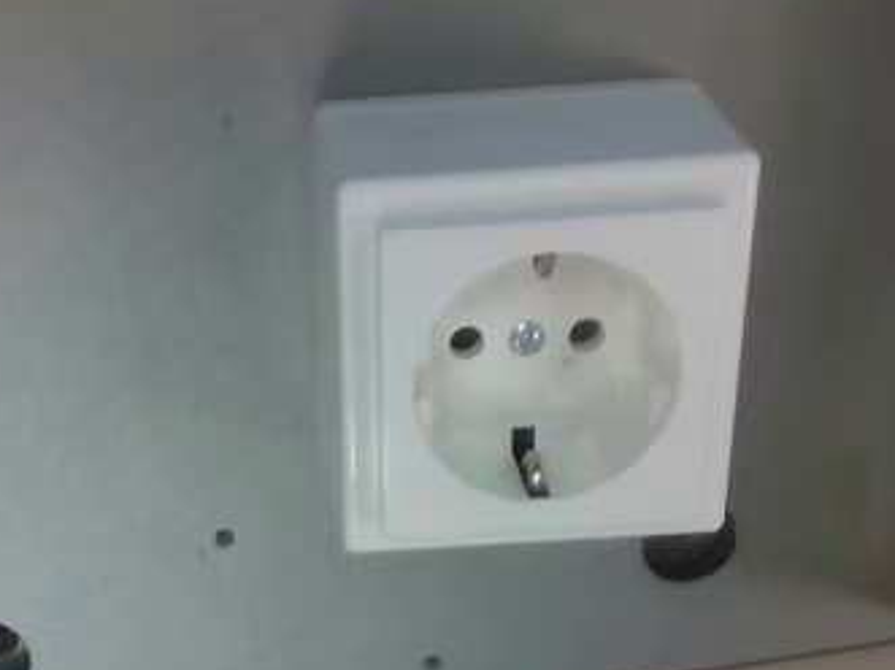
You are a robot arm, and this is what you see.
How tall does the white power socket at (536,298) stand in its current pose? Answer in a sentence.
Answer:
Its top is 2.1 in up.
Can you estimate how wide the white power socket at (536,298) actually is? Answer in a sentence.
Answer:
I'd put it at 2.4 in.
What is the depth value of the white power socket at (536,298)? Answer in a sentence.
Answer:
The white power socket at (536,298) sits about 10.2 in away.
